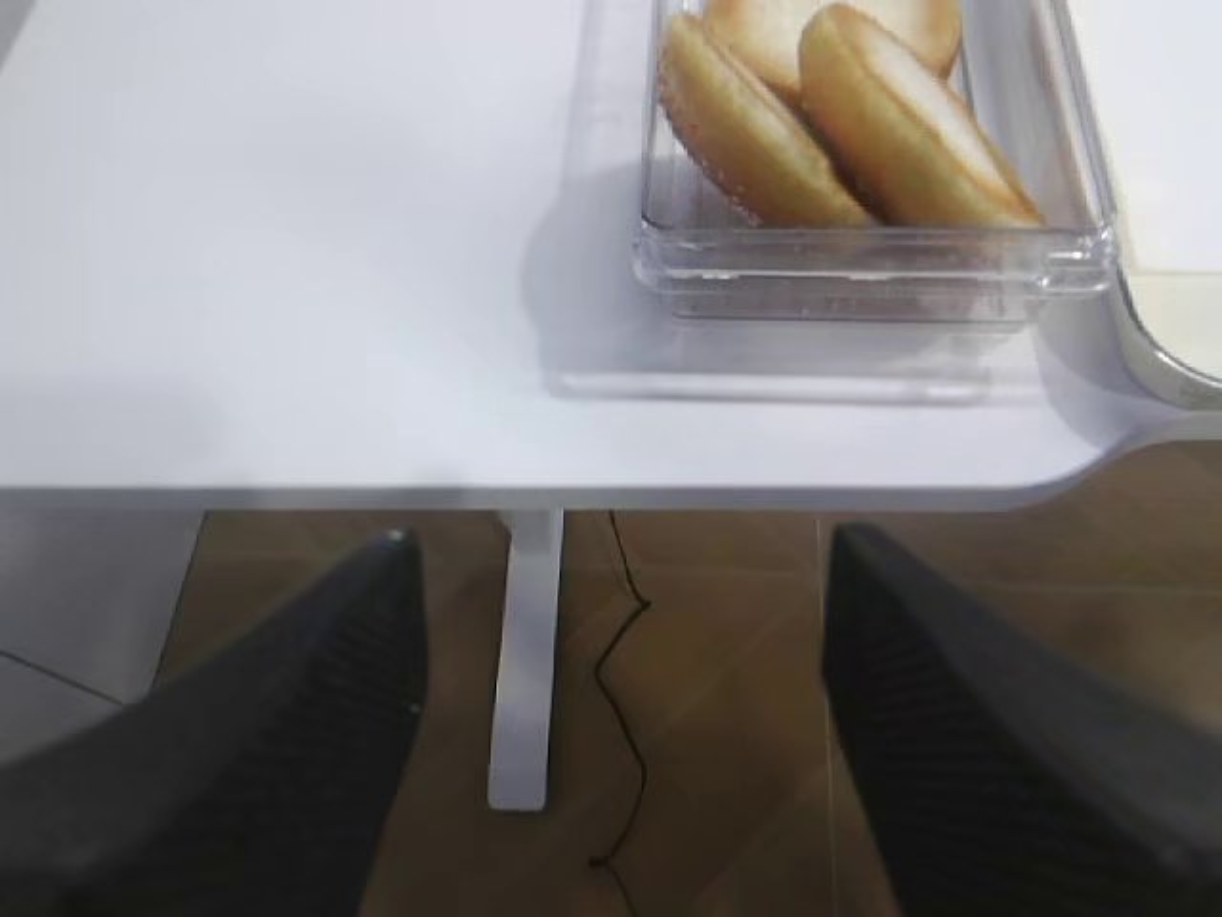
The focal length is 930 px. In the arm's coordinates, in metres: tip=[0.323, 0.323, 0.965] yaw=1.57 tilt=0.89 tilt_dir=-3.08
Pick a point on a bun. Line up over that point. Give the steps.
Bun: at (902, 132)
Spot straight below the gripper: (652, 790)
Gap right in the image ≈ 0.072 m
Gap up in the image ≈ 0.151 m
Image right, in the arm's axes = (cos(yaw), sin(yaw)) = (cos(1.57), sin(1.57)) = (0.001, 1.000)
Image up, in the arm's axes = (-sin(yaw), cos(yaw)) = (-1.000, 0.001)
Move = gap right * image right + gap up * image up = 0.072 * (0.001, 1.000) + 0.151 * (-1.000, 0.001) = (-0.151, 0.072) m
Goal = tip + move = (0.323, 0.323) + (-0.151, 0.072) = (0.172, 0.395) m
Length of the move = sqrt((-0.151)^2 + 0.072^2) = 0.167 m
Lined up already (within 0.02 m)? 0.167 >= 0.02, so no
